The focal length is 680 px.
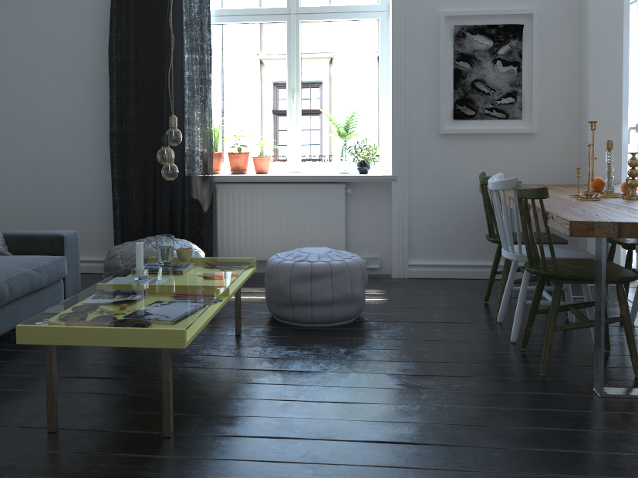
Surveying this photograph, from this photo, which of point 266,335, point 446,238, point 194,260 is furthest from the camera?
point 194,260

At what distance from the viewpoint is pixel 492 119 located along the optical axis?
4.95m

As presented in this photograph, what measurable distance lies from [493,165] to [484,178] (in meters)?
1.03

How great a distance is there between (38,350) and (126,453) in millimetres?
1343

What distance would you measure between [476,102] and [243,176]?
1.81 metres

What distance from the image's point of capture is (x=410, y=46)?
4.92m

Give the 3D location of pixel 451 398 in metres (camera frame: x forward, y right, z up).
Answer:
(2.81, 0.53, -0.63)

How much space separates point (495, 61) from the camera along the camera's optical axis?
4.89m

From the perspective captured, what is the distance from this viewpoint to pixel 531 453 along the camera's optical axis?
233 cm

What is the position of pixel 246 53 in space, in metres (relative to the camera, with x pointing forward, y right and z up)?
(5.50, -0.60, 1.53)

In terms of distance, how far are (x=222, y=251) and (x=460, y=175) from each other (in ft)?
6.20

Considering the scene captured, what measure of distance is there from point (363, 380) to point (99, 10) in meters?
3.66

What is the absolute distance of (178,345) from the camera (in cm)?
231

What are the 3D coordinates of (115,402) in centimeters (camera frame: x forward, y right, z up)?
(275, -81, -64)

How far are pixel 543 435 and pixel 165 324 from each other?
23.7ft

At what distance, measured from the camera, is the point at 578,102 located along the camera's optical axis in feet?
16.0

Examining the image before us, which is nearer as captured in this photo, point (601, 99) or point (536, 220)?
point (536, 220)

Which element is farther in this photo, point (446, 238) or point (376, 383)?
point (446, 238)

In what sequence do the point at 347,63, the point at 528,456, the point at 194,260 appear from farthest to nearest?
the point at 194,260 > the point at 347,63 > the point at 528,456

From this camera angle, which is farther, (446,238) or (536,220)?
(446,238)

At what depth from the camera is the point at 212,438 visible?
243cm

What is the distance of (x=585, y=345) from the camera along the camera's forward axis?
11.5ft

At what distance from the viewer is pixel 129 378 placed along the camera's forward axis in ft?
9.88
